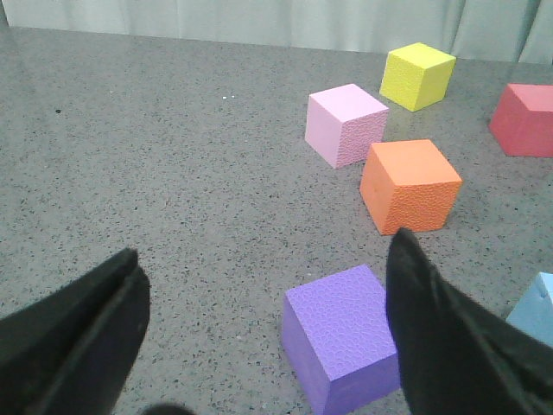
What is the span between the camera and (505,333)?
0.075 meters

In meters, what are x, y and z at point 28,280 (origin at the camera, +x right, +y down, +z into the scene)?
(-0.194, 0.072, 0.334)

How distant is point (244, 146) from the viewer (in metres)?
0.483

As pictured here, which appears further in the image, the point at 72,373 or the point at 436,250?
the point at 436,250

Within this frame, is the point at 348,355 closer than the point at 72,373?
No

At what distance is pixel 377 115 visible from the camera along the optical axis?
1.431 ft

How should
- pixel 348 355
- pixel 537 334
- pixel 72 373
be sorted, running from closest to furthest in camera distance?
1. pixel 72 373
2. pixel 348 355
3. pixel 537 334

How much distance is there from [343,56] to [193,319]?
1.671ft

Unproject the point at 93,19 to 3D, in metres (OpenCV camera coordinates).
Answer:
(-0.303, -0.279, 0.706)

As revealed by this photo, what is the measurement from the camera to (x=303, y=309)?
10.05 inches

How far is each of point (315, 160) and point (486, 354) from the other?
40.1 cm

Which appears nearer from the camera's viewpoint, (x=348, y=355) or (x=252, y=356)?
(x=348, y=355)

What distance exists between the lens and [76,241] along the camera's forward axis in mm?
367

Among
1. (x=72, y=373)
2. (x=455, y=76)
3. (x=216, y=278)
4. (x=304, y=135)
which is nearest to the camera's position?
(x=72, y=373)

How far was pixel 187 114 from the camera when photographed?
531mm

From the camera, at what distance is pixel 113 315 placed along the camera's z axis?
0.281 ft

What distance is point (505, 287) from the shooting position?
1.139ft

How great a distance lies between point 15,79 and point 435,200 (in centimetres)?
55.8

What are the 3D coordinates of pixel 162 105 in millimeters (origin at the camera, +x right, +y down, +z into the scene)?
(-148, -107, 545)

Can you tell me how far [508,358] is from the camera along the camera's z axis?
7.0 centimetres

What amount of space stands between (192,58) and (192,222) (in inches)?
14.00

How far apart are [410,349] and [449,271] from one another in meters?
0.284
